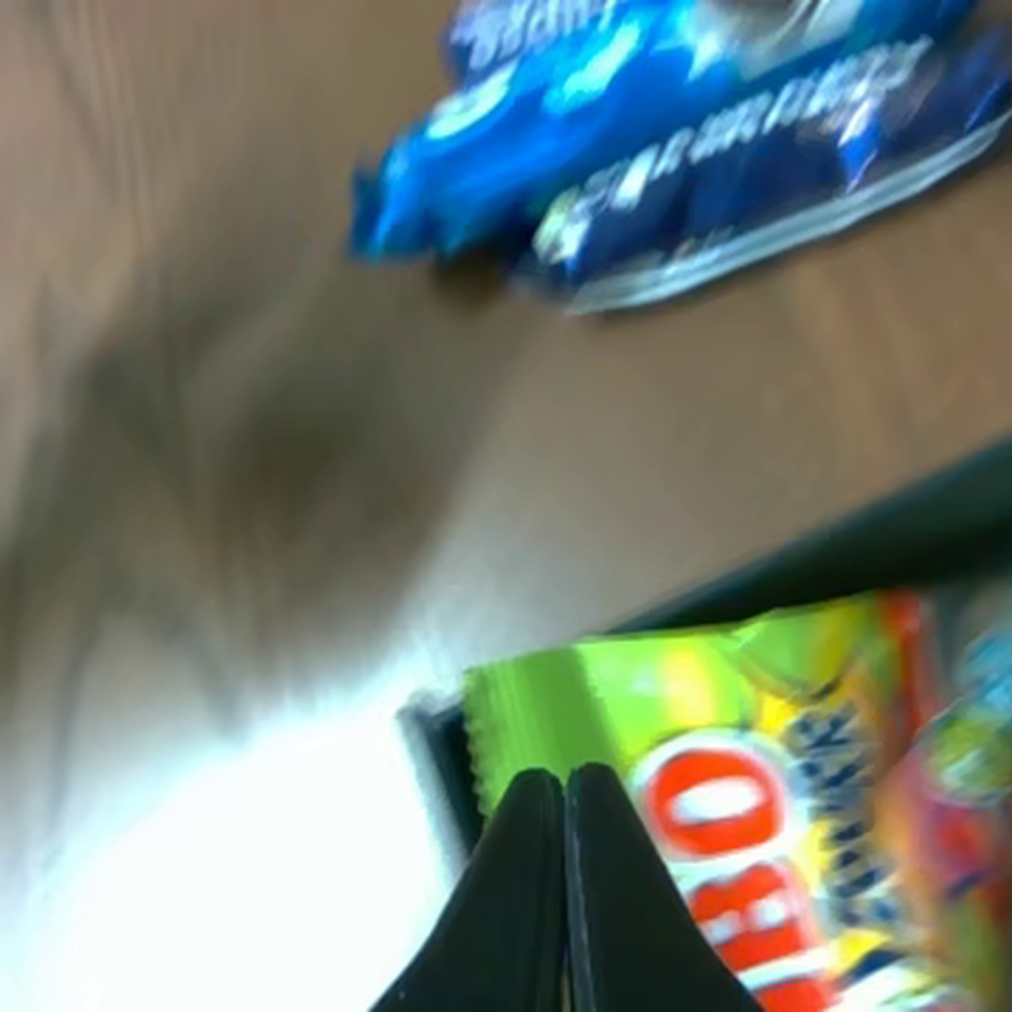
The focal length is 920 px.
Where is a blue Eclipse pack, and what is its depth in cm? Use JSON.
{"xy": [844, 139], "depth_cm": 23.8}
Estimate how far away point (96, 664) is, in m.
0.28
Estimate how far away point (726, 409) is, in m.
0.25
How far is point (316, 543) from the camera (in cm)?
27.1
